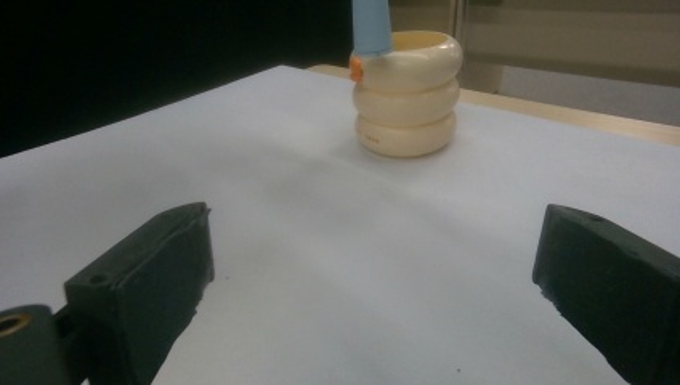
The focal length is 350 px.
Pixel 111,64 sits 58.0 cm from the camera.
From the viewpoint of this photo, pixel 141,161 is 39.3 cm away.
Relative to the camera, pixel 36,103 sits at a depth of 53.4 cm.
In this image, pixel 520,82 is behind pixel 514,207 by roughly 131.2 cm.
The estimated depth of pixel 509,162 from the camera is 31.9 cm.
